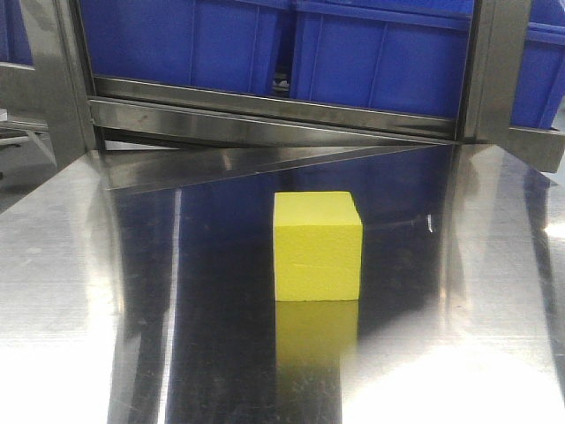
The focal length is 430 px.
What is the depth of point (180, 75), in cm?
73.3
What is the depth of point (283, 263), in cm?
29.7
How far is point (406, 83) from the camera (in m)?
0.71
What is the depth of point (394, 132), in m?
0.71
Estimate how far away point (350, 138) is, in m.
0.71
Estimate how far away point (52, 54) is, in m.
0.61
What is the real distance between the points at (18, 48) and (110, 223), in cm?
32.3
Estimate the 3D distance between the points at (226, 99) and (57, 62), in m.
0.24
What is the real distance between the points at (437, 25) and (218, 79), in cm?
36.0
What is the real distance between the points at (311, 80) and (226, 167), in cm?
20.0
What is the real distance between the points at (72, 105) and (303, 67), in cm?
35.9
